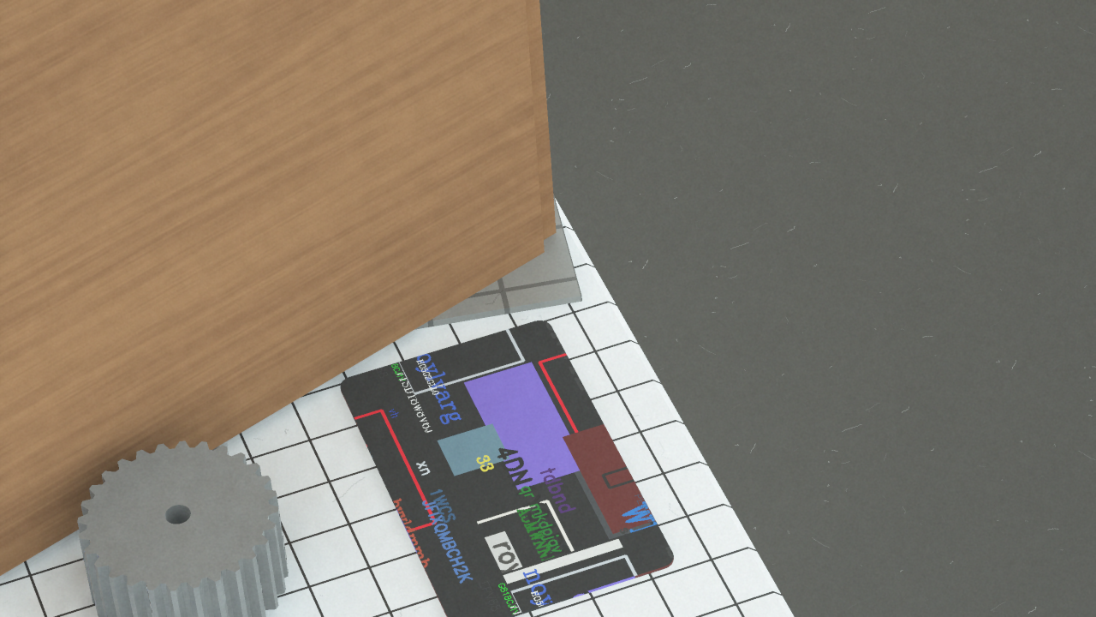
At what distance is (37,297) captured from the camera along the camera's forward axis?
82.0cm

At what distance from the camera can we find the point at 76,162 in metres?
0.81

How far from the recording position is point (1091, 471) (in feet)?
6.99

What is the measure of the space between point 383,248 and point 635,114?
1487mm

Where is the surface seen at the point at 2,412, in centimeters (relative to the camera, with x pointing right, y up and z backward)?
(-12.1, -2.3, -83.3)

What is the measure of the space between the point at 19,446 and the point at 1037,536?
1320mm

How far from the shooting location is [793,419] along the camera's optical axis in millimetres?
2173

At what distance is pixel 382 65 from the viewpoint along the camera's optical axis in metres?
0.85

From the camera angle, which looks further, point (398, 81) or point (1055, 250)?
point (1055, 250)

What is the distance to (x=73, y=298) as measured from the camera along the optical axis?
82.7 centimetres

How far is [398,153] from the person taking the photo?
872 mm

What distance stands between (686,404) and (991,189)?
25.8 centimetres

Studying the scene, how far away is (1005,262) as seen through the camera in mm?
2255

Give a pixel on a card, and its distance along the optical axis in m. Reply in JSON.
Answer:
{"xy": [504, 474], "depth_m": 0.878}

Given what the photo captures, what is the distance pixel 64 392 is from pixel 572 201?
1478 mm

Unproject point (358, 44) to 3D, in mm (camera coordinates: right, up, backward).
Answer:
(-43, 59, -843)

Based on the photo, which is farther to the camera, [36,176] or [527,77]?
[527,77]

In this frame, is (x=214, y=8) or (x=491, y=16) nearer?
(x=214, y=8)
